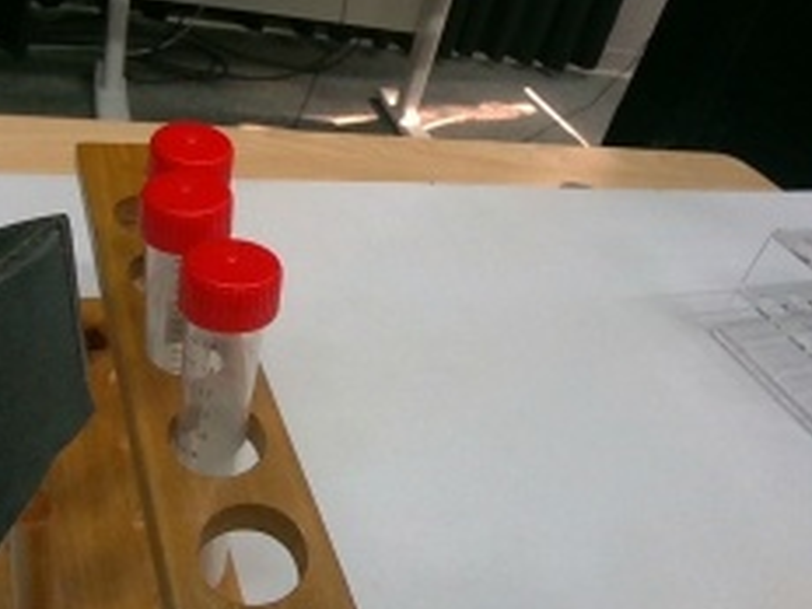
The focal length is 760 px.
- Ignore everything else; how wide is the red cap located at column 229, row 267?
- approx. 1.9 cm
